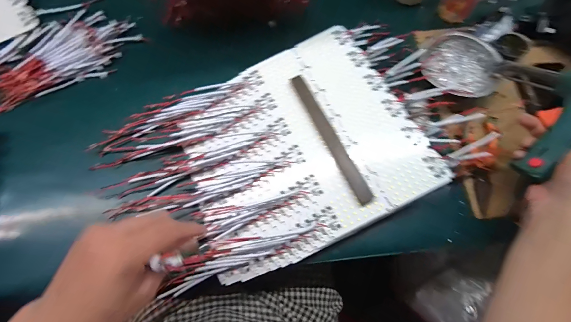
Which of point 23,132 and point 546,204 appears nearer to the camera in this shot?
point 546,204

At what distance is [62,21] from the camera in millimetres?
498

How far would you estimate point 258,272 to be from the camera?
0.349 meters

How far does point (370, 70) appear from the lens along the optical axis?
0.406 metres

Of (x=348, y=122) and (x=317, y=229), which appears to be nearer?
(x=317, y=229)

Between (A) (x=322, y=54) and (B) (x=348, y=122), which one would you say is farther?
(A) (x=322, y=54)

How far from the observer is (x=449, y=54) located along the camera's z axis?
463mm

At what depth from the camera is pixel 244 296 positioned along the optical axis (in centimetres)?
42.2

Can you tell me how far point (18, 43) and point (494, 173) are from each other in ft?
2.756

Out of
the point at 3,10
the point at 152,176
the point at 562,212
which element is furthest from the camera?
the point at 3,10

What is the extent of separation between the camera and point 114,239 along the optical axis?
0.649ft

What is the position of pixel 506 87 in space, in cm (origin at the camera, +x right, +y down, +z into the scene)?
(37.2, -12.3, 44.2)

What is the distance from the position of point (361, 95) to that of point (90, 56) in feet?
1.527

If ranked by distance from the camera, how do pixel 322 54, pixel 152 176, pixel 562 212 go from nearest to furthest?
pixel 562 212
pixel 152 176
pixel 322 54

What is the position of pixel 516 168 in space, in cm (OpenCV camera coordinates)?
(30.0, 1.0, 34.1)

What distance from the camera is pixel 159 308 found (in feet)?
1.327

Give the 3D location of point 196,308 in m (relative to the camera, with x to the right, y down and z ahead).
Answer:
(-0.138, 0.230, 0.409)

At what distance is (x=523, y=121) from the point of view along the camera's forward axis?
348 mm

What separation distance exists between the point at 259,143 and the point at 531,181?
1.164ft

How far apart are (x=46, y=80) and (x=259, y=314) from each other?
1.714 ft

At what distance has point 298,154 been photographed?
0.381 metres

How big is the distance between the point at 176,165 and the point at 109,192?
10.5 cm

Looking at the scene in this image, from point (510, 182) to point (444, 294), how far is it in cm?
27.5
